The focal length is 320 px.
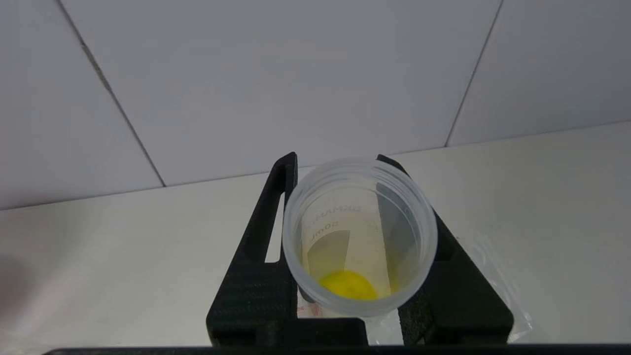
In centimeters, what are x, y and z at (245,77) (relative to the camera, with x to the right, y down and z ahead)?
(-6.8, -9.9, 32.3)

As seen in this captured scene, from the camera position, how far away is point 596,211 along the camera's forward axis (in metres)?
0.390

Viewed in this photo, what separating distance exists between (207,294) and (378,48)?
1.015 feet

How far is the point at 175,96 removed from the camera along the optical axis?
0.326 meters

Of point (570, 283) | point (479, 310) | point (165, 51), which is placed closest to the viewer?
point (479, 310)

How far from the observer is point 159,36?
11.04 inches

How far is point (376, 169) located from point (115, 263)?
37.4 cm

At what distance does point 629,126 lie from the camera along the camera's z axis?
489 mm

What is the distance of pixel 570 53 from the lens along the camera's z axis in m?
0.364

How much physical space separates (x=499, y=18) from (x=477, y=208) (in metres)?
0.215

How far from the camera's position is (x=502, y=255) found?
354 millimetres

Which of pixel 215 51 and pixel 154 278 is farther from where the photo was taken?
pixel 154 278

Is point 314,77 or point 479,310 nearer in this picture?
point 479,310

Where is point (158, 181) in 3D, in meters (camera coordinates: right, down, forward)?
(-0.200, 0.009, 0.412)

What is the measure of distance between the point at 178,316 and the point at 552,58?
501 millimetres

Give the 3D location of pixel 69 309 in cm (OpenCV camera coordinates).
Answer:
(-24.8, 13.7, 32.2)

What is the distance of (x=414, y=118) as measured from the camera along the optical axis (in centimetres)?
40.1

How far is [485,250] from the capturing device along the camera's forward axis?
0.358 m

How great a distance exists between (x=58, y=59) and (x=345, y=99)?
10.93 inches

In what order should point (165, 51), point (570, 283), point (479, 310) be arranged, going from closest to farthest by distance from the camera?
point (479, 310) → point (165, 51) → point (570, 283)

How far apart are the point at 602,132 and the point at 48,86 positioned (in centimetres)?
71.7

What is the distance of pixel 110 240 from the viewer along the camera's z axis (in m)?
0.374

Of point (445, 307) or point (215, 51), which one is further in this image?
point (215, 51)
